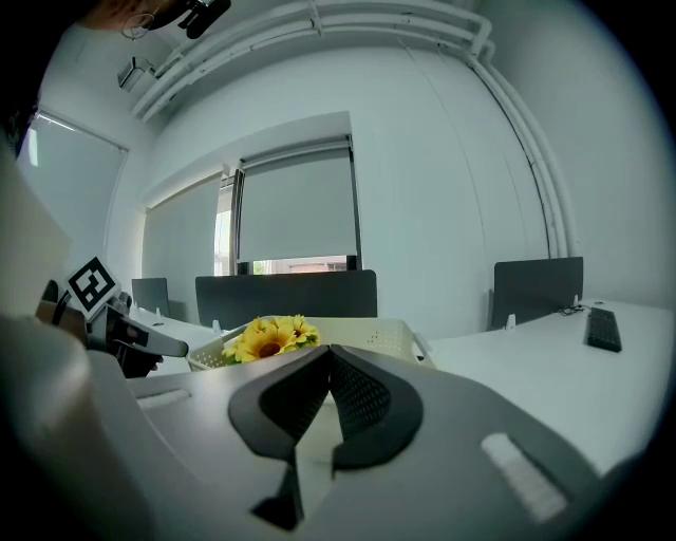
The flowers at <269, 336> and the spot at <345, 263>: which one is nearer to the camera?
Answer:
the flowers at <269, 336>
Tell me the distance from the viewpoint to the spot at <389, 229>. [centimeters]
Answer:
56 centimeters
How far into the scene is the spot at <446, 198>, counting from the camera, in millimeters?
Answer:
535 millimeters
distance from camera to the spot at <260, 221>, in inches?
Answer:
33 inches
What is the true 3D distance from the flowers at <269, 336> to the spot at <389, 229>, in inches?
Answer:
20 inches
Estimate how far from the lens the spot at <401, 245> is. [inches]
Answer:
22 inches
